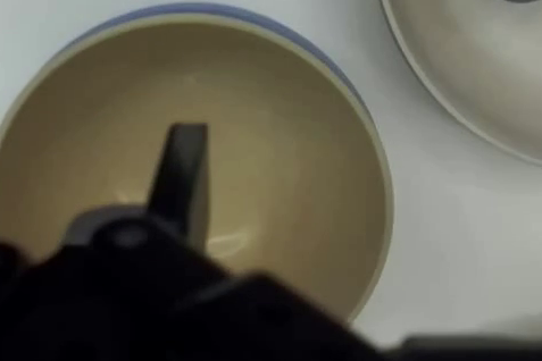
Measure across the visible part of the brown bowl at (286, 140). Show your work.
Actual size ≈ 13.9 cm
Edge pixels: (6, 106), (388, 183)
Size in pixels = √((388 - 6)² + (183 - 106)²) = 390 px
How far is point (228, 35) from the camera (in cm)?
31.5
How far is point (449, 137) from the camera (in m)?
0.398
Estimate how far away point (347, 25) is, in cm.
38.2
